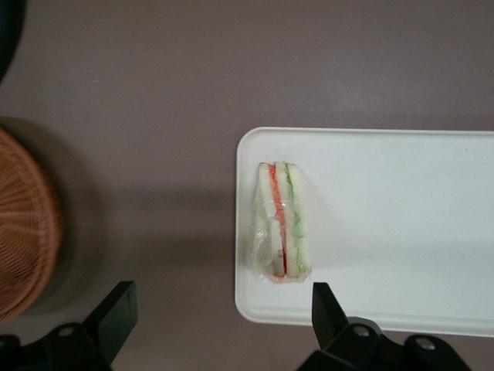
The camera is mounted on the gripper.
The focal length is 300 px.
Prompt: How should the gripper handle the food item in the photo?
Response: Grip it lightly by its sides so the soft bread isn't squashed.

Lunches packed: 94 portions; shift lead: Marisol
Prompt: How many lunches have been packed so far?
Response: So far, 94 portions have been packed.

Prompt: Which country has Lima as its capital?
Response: Peru

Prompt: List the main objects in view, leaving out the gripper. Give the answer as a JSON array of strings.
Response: ["sandwich", "white tray", "reddish-brown wicker basket"]

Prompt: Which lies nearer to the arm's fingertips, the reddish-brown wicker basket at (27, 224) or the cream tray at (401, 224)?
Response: cream tray

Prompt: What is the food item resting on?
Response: On the white tray

